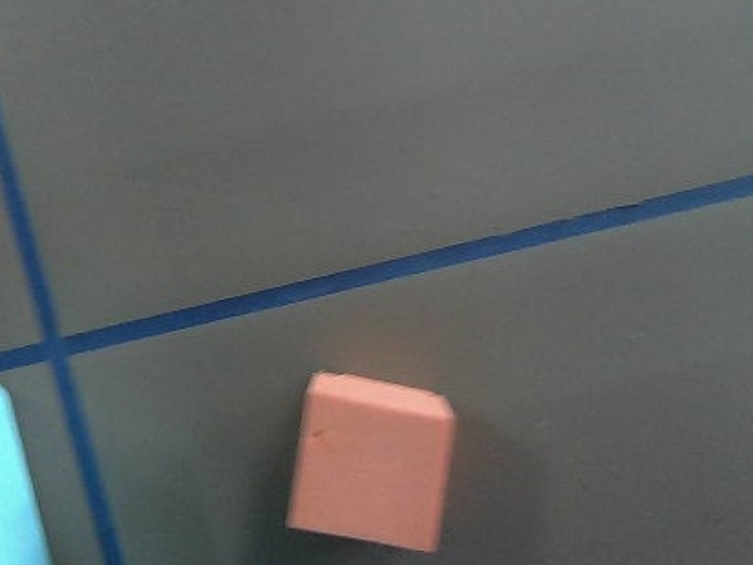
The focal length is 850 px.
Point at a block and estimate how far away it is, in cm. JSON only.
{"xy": [375, 437], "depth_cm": 37.1}
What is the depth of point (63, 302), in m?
0.432
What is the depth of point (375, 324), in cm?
42.8
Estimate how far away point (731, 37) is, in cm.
42.6
